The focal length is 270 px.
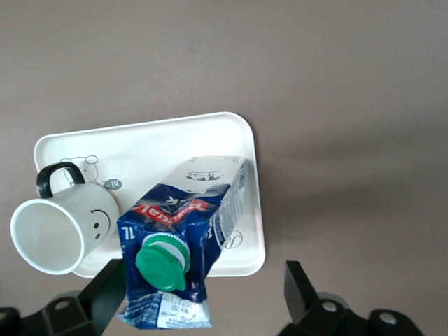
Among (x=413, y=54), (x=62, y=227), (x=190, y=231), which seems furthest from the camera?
(x=62, y=227)

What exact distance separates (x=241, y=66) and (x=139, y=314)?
0.266 metres

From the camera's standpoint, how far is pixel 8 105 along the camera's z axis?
376 millimetres

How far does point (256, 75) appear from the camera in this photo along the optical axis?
31.4 cm

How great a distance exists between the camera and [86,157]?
0.372 meters

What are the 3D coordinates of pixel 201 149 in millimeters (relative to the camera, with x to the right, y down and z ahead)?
(-30, -24, 336)

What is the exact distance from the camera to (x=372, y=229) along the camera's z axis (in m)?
0.333

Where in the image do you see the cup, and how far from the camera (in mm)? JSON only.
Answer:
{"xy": [60, 232], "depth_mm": 351}

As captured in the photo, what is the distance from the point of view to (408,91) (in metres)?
0.292

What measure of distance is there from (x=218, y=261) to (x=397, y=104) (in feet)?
0.952

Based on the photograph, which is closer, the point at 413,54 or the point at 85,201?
the point at 413,54

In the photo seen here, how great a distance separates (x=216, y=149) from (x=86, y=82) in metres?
0.192

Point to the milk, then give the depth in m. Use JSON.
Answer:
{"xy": [184, 234], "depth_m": 0.166}

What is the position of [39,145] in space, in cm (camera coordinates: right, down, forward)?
(-25.9, -3.2, 37.1)

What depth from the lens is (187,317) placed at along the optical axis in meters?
0.173

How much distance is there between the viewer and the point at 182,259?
6.44 inches

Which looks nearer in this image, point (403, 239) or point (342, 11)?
point (342, 11)

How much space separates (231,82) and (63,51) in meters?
0.223

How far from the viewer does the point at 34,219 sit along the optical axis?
0.325m
